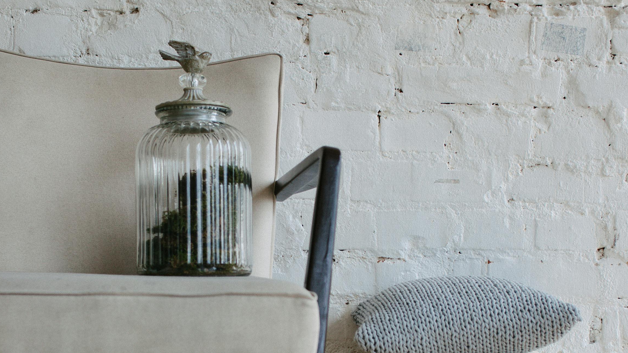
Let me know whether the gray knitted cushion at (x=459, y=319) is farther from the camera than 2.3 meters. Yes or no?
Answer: No
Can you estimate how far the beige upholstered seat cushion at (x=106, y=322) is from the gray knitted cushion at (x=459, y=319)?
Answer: 0.62 meters
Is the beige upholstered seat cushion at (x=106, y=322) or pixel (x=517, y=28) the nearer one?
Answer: It's the beige upholstered seat cushion at (x=106, y=322).
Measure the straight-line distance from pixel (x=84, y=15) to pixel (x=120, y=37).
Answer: Somewhere around 0.08 meters.
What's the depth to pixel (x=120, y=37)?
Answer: Somewhere near 1.81 meters.
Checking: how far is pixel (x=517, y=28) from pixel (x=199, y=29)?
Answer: Roughly 0.61 meters in a straight line.
